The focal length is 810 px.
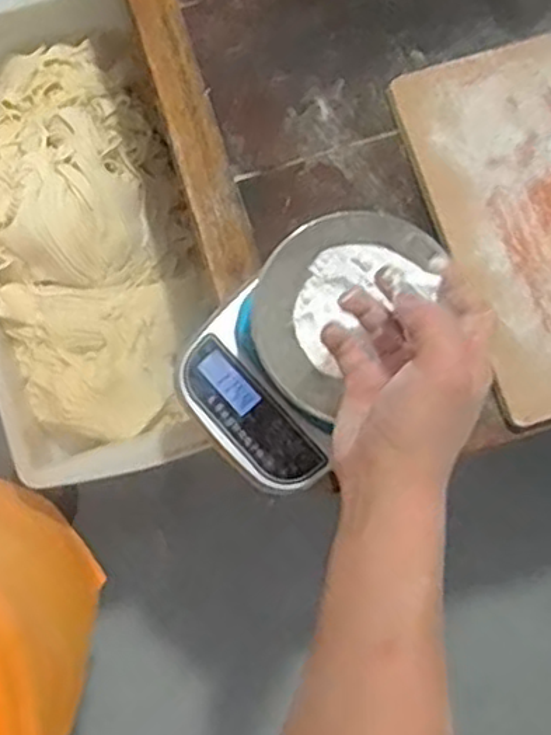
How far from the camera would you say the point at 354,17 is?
27.53 inches

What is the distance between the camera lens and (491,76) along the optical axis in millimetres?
695

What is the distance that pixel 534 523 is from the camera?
5.049 feet

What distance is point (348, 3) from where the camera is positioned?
2.296ft

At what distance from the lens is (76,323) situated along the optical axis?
83.8 cm

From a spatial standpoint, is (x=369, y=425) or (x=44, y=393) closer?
(x=369, y=425)

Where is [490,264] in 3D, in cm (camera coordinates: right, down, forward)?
(16.8, -8.7, 68.6)

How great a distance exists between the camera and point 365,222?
588 mm

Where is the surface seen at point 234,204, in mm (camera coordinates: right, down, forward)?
(-35, -138, 670)

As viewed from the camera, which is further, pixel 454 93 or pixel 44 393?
pixel 44 393

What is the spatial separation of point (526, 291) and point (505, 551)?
3.090 ft

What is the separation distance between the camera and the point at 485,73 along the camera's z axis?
69.5 cm

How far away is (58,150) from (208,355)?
1.136 ft

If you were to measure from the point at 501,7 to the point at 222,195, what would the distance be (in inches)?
11.67

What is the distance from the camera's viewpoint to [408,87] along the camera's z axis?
0.69 metres

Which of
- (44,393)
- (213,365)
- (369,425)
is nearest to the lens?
(369,425)

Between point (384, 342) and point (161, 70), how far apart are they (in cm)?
31.5

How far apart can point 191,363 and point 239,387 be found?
42 millimetres

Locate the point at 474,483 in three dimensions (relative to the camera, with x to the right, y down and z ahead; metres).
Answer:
(0.347, 0.199, 1.588)

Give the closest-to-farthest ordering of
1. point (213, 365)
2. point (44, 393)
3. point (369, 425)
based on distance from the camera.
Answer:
point (369, 425) → point (213, 365) → point (44, 393)

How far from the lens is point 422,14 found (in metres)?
0.71

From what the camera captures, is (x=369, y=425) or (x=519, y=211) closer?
(x=369, y=425)

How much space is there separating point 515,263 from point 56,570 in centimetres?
47.4
